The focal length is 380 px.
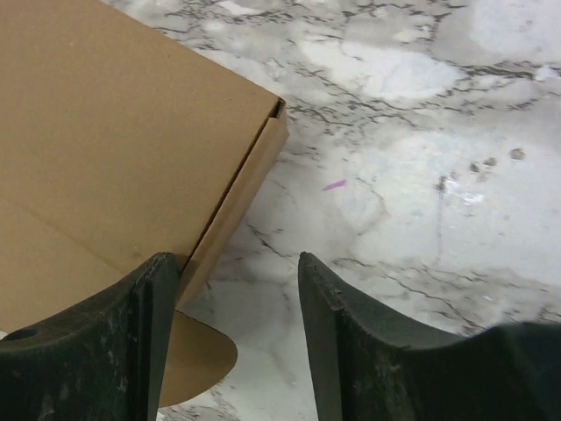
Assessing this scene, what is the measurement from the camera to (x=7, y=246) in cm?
15.1

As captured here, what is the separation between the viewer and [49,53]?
0.481ft

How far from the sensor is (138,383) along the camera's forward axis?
0.090 m

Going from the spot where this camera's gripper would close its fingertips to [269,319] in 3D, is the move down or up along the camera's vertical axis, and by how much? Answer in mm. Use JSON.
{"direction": "down", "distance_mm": 38}

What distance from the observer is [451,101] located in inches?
7.30

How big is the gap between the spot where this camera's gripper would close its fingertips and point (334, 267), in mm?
66

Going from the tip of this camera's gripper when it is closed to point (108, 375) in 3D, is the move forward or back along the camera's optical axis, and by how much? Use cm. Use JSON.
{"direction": "back", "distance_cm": 7.7}

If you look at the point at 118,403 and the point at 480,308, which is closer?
the point at 118,403

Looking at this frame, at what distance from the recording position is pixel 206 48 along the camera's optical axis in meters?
0.194

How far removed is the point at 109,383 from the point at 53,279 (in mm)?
99

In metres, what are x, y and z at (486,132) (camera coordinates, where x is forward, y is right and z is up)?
(0.185, 0.096, 0.036)

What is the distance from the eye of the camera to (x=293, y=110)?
192 mm

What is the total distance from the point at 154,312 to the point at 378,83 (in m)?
0.148

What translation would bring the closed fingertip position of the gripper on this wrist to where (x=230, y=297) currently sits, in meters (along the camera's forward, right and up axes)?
(0.053, -0.009, -0.027)

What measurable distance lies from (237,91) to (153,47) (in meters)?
0.038

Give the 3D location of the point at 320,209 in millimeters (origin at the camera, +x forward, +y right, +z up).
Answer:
(194, 20, 1)

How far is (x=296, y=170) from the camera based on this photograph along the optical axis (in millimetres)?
194

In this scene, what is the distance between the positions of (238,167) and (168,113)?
0.035 metres

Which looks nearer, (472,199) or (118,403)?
(118,403)

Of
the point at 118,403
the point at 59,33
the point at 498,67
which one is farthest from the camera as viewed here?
the point at 498,67

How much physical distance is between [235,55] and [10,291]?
0.498 ft

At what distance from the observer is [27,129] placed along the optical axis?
14.9cm

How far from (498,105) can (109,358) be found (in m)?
0.191

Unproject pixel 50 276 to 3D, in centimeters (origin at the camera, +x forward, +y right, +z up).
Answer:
(15.0, -9.6, -2.8)

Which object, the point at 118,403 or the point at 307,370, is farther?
the point at 307,370

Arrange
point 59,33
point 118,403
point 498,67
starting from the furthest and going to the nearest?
point 498,67
point 59,33
point 118,403

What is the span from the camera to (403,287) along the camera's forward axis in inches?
7.59
